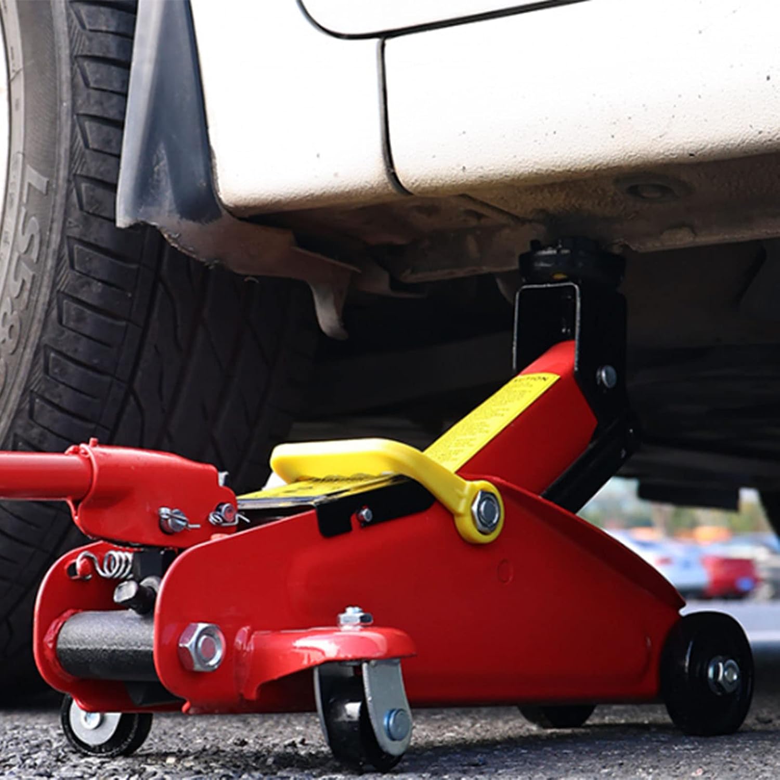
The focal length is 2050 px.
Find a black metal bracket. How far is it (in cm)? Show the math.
Pixel: (600, 351)
Edges: (564, 238), (600, 486)
Size in the image = sqrt((600 - 564)**2 + (486 - 238)**2) = 251 px
Actual size ~ 16.1 cm
Distance from the camera = focal length * actual size / size in the image = 2050 * 16.1 / 251 = 131.5 cm
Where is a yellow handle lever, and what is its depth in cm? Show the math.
Pixel: (397, 463)
Edges: (277, 446), (503, 510)
Size in the image = sqrt((503 - 277)**2 + (510 - 446)**2) = 235 px
Actual size ~ 13.3 cm
Distance from the camera = focal length * actual size / size in the image = 2050 * 13.3 / 235 = 116.0 cm
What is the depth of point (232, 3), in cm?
127.1
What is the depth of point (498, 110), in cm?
118.0
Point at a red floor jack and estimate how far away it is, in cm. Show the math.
Pixel: (393, 558)
Edges: (38, 618), (726, 618)
Size in the image = 726 - 38 = 688 px
Actual size ~ 38.6 cm
Distance from the camera = focal length * actual size / size in the image = 2050 * 38.6 / 688 = 115.0 cm
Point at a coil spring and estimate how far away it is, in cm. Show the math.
Pixel: (108, 564)
Edges: (76, 561), (132, 566)
Size in the image = sqrt((132 - 76)**2 + (566 - 561)**2) = 56 px
Actual size ~ 3.1 cm
Distance from the camera = focal length * actual size / size in the image = 2050 * 3.1 / 56 = 113.5 cm
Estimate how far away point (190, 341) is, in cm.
142.9
